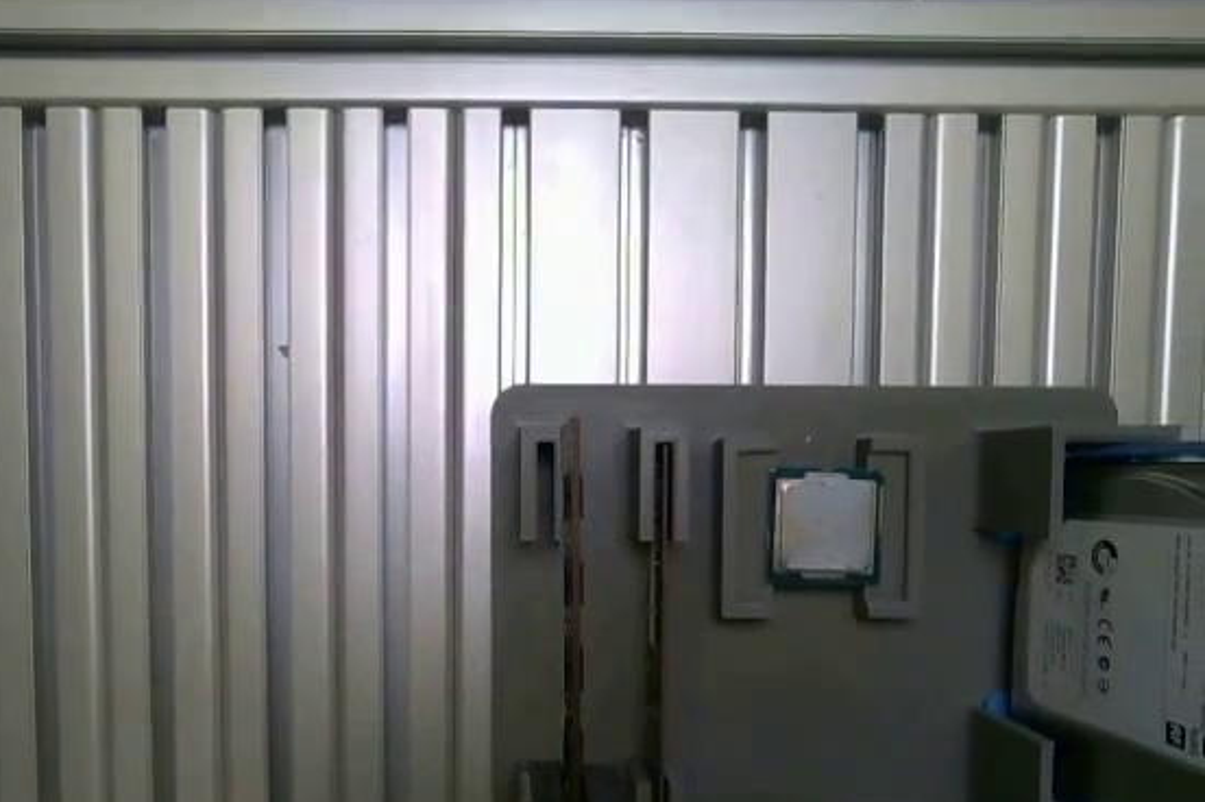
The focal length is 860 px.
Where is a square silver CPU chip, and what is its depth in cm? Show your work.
Pixel: (824, 530)
Endpoints: (823, 586), (827, 470)
Size in the image = √((827 - 823)² + (586 - 470)²) = 116 px
Actual size ≈ 3.6 cm
Depth = focal length × actual size / size in the image = 860 × 3.6 / 116 = 26.7 cm
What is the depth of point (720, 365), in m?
0.284
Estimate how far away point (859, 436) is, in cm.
27.8
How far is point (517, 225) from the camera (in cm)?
28.4
